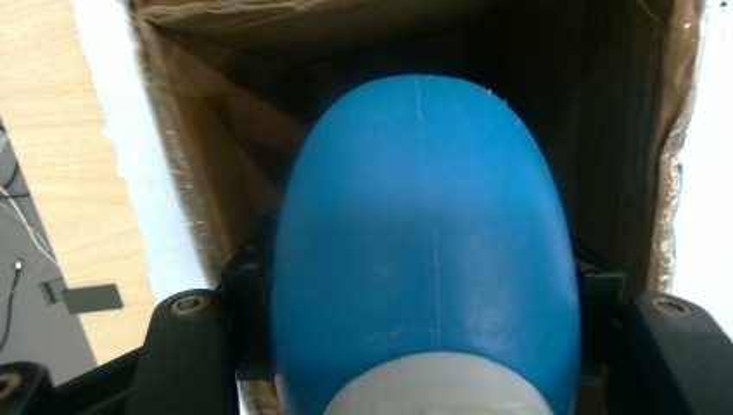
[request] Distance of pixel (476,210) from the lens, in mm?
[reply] Seen from the camera, pixel (476,210) lies at a depth of 67 millimetres.
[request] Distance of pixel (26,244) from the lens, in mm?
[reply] Seen from the camera, pixel (26,244) lies at a depth of 334 millimetres.
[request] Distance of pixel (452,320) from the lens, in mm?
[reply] Seen from the camera, pixel (452,320) lies at a depth of 62 millimetres.
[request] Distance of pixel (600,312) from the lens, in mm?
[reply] Seen from the camera, pixel (600,312) lies at a depth of 76 millimetres.
